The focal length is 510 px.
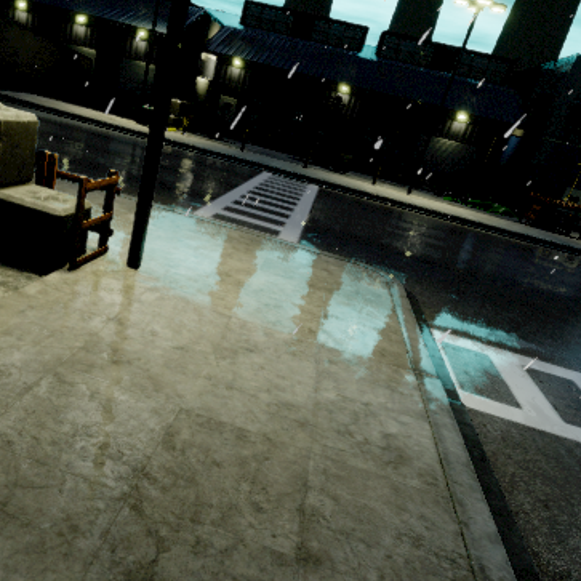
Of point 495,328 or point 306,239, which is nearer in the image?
point 495,328

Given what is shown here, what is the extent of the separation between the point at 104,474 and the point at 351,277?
769 cm

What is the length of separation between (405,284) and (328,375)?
6.75 metres

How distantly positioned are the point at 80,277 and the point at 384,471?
459cm

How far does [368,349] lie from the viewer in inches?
287

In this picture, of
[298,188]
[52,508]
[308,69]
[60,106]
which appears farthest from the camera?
[308,69]

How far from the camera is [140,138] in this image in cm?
2621

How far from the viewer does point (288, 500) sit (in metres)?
3.94

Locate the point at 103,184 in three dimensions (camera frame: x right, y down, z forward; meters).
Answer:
(-2.68, -1.50, 7.03)

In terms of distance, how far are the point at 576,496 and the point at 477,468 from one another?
1134 millimetres

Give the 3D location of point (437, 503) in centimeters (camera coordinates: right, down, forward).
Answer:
(122, 182, 451)

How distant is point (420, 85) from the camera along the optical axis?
40647mm

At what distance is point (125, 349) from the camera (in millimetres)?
5286

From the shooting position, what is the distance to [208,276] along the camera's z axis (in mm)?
8275

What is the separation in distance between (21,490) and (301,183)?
77.6 ft

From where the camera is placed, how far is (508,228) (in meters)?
27.8

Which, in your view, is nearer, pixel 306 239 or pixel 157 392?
pixel 157 392

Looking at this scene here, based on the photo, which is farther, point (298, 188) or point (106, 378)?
point (298, 188)

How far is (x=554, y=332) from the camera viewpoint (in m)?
12.1

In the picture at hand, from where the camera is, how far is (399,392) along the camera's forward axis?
630cm

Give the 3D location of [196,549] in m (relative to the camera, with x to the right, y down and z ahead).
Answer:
(-0.62, 1.69, 3.20)

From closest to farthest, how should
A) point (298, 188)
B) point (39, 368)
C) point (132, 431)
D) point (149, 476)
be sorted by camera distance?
point (149, 476) → point (132, 431) → point (39, 368) → point (298, 188)

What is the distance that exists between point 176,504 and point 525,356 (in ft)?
26.6
